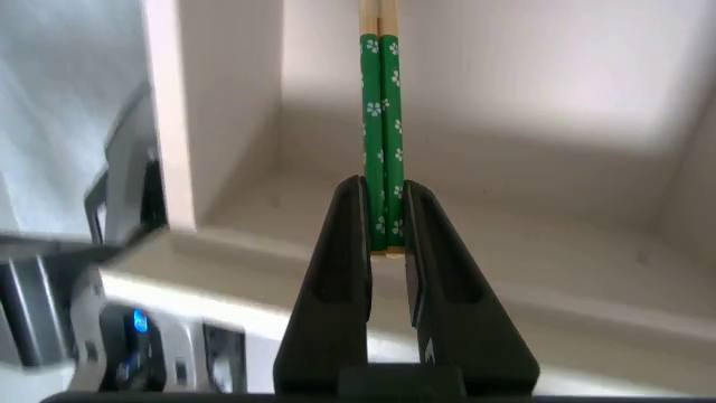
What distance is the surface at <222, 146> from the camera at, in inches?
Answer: 9.4
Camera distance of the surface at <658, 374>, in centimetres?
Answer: 16.0
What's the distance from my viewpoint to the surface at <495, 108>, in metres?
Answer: 0.288
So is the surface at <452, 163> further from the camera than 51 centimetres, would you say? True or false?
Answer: False
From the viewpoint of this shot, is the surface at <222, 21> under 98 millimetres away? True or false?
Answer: False
